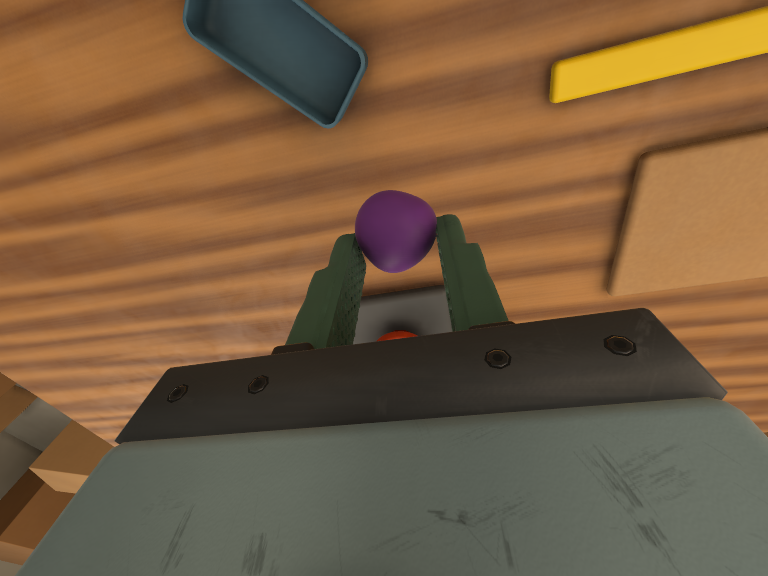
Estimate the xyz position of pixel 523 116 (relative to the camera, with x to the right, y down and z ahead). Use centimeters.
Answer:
(11.9, -14.6, 26.1)

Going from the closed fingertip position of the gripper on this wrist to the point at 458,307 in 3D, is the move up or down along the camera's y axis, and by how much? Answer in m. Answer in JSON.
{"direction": "down", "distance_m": 0.028}

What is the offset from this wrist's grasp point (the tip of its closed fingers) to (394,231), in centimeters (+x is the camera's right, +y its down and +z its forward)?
(-0.3, -0.1, -2.5)

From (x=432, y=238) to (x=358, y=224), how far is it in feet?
0.11

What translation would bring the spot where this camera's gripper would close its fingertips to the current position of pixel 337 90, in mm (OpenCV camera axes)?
(-46, -141, 103)

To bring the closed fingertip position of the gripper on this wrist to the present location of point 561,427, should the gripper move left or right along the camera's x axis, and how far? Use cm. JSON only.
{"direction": "right", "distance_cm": 1.9}

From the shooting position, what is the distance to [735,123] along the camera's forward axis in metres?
0.26

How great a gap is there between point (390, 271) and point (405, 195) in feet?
0.11

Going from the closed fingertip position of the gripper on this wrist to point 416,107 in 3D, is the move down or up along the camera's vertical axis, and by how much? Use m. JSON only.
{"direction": "up", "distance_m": 0.131}

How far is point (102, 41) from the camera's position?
24.5cm

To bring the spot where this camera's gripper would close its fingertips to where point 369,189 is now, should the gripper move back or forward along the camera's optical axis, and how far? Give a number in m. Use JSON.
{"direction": "forward", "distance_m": 0.155}

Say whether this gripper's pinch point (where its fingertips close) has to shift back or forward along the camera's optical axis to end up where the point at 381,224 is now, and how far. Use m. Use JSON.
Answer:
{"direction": "back", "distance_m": 0.022}

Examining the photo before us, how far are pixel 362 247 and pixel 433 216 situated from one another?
0.113ft

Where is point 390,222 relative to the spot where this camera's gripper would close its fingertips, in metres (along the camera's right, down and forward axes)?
(-0.005, -0.005, -0.024)

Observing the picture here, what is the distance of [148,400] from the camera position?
0.07m

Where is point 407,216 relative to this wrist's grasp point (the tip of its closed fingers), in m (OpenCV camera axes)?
(0.002, -0.007, -0.026)

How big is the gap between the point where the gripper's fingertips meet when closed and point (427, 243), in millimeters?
23

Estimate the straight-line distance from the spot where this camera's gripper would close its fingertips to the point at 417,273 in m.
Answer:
0.22

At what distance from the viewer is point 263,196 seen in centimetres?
31.6

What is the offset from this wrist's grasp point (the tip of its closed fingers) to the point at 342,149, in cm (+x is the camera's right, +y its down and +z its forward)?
(-4.6, -10.6, 13.4)
